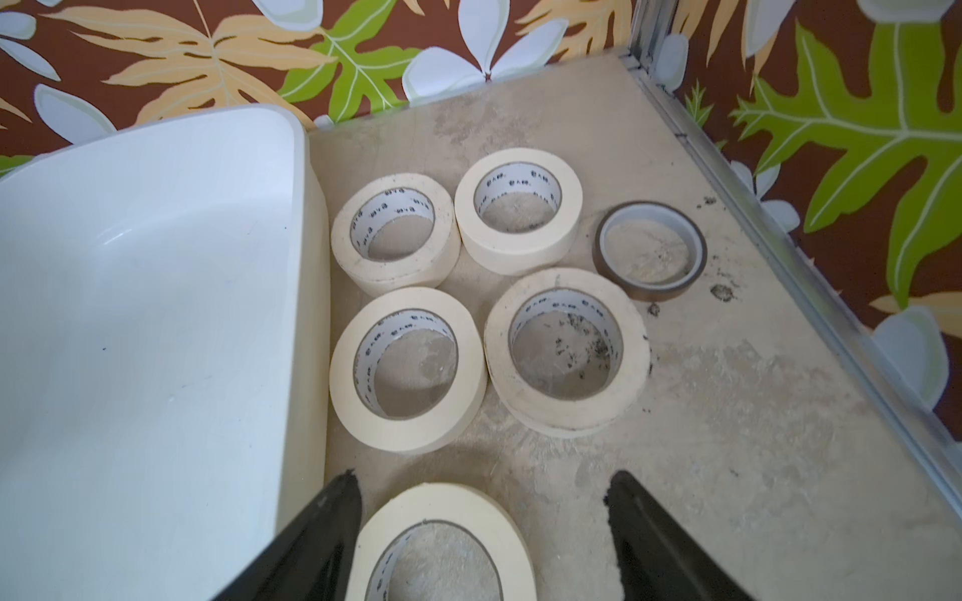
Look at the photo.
Input: Estimate the vertical offset, in the tool frame, from the end-effector axis to the roll near column 442, row 541. (Unit: inches)
Output: 6.1 inches down.
Input: What's the left-right separation from the fingertips to the roll near column 442, row 541? (Unit: inches)
Output: 1.0 inches left.
Input: What is the distance between the camera and the roll near column 442, row 541? (Unit: inches)
Output: 9.1 inches.
